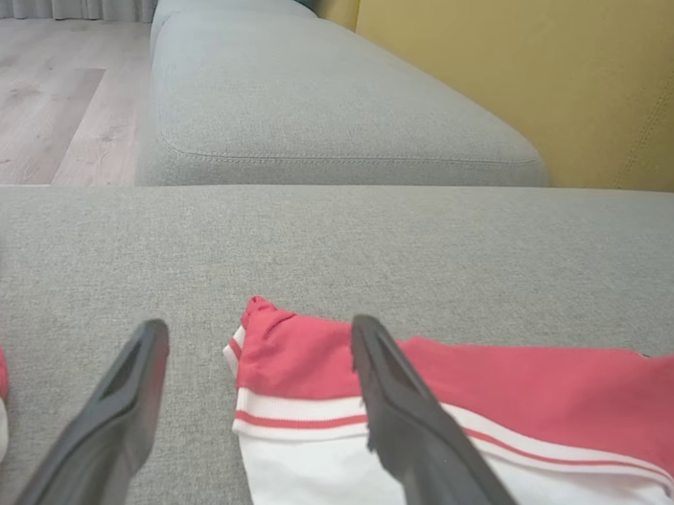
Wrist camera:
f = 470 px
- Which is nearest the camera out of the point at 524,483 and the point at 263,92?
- The point at 524,483
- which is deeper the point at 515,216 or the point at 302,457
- The point at 515,216
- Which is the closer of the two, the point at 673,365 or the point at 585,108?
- The point at 673,365
